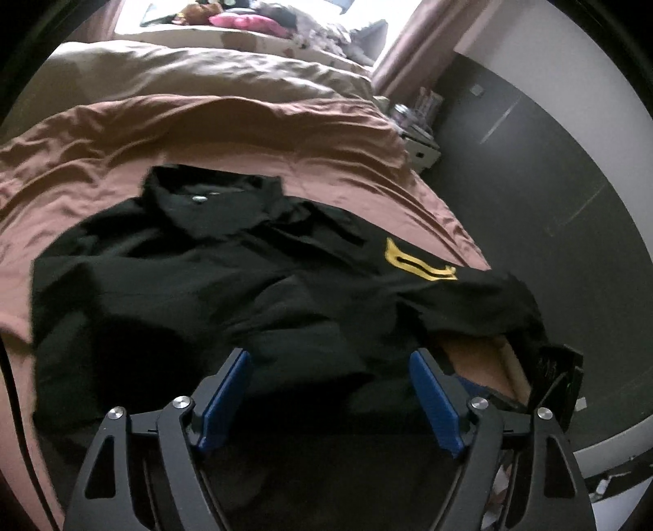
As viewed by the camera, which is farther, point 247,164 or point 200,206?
point 247,164

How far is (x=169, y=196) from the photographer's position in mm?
290

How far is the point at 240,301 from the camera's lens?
0.276 metres

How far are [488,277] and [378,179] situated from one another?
13.95 inches

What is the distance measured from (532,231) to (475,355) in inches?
44.16

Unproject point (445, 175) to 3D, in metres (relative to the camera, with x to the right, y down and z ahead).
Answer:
(0.767, -0.688, 1.383)

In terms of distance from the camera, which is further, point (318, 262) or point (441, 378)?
point (318, 262)

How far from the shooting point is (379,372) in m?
0.299

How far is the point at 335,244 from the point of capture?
396 mm

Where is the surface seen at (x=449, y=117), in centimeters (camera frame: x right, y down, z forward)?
(80.2, -107.6, 124.2)

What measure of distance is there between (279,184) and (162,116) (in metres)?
0.306

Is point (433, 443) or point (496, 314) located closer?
point (433, 443)

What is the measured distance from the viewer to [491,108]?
991mm

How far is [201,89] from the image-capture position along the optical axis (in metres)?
0.465

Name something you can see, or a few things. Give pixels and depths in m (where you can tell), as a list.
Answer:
- rumpled pink-brown bed sheet (102, 135)
- yellow emblem (406, 267): 0.451 m
- beige duvet (184, 74)

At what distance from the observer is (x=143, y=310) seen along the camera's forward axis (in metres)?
0.215

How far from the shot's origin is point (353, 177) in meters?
0.550

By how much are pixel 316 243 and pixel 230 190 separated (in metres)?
0.176
